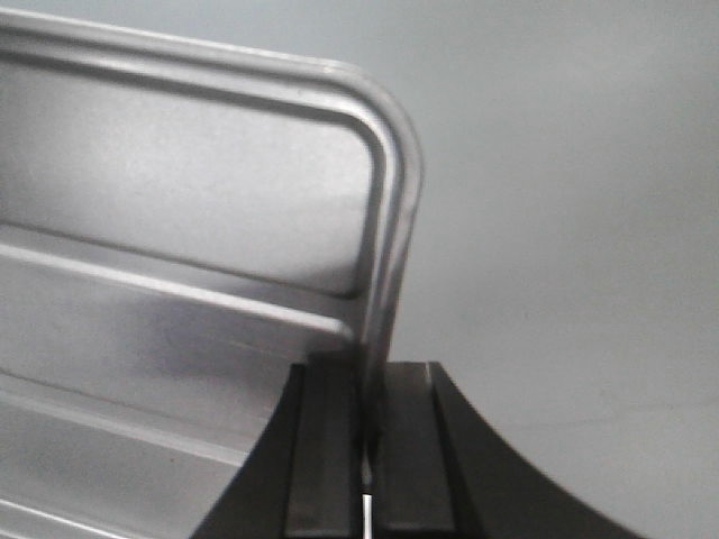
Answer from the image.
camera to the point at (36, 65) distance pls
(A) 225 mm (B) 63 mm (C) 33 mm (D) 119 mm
(D)
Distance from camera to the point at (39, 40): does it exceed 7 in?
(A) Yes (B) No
(B)
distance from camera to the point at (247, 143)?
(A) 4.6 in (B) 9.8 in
(A)
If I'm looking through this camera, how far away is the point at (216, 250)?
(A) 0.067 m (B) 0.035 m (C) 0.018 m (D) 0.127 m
(D)
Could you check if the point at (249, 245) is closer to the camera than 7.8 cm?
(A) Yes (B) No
(B)
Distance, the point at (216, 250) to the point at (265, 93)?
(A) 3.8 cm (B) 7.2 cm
(A)
